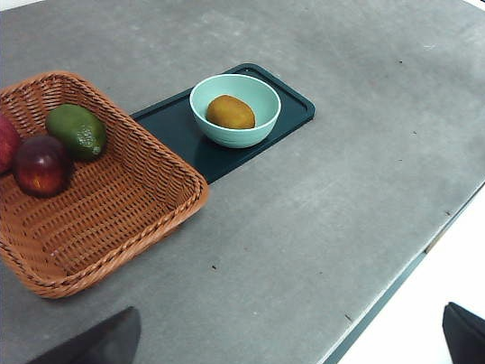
Looking down from my wrist, is the basket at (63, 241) off to my left? Return a boolean.
True

So how far away from us is the basket in this picture? I need it in centimeters. Tell me briefly.
The basket is at a depth of 43.9 cm.

